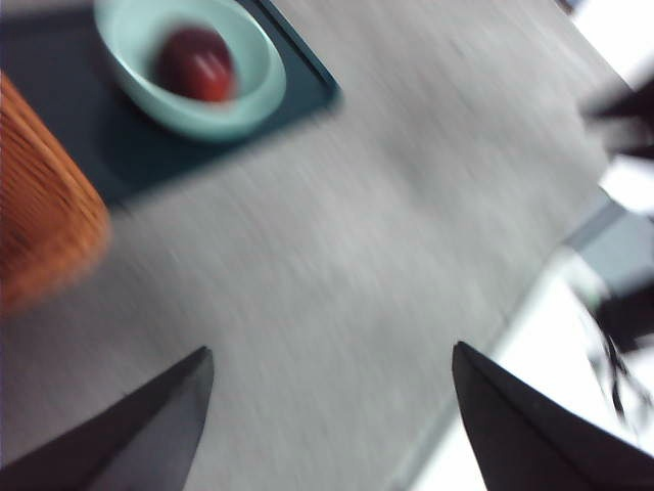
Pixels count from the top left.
I'm trying to figure out where the red apple is compared to the tips of the gripper fingers. Can you give me x, y, z in inches? The axes follow the camera: x right, y down, z forward.
(-3.9, -6.0, 7.9)
